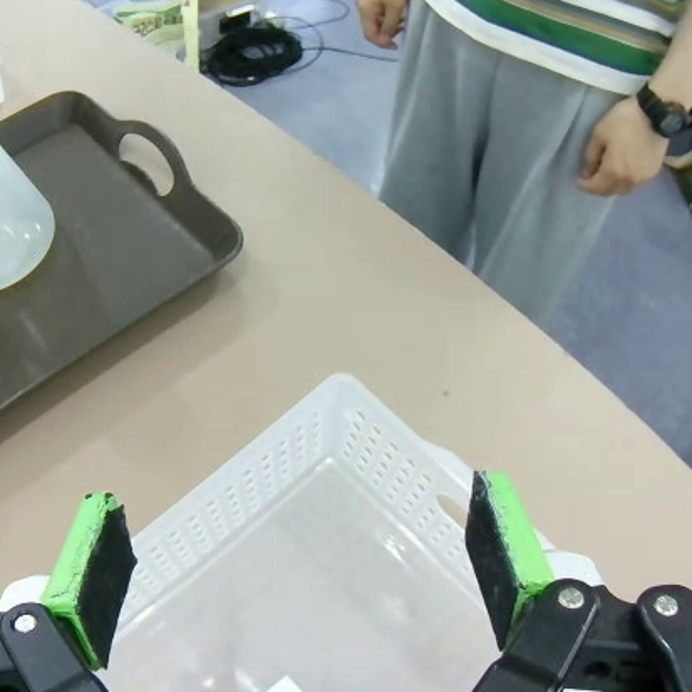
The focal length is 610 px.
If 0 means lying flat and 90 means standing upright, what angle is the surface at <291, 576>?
1°.
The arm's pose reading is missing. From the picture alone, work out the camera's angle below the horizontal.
57°.
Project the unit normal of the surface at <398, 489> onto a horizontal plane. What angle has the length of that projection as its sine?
84°.
